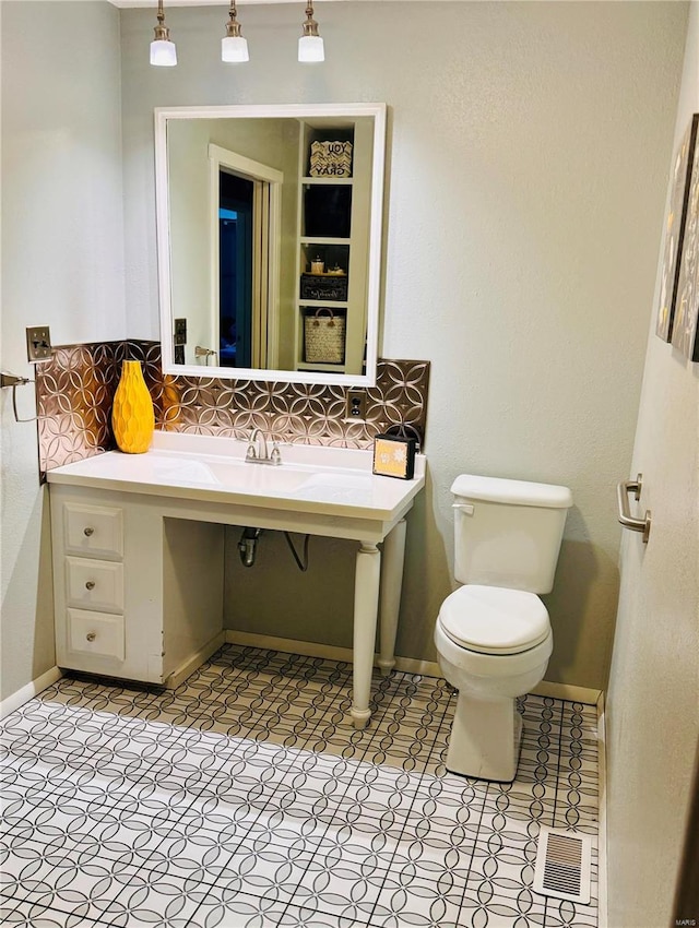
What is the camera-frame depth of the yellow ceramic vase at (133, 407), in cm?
313.7
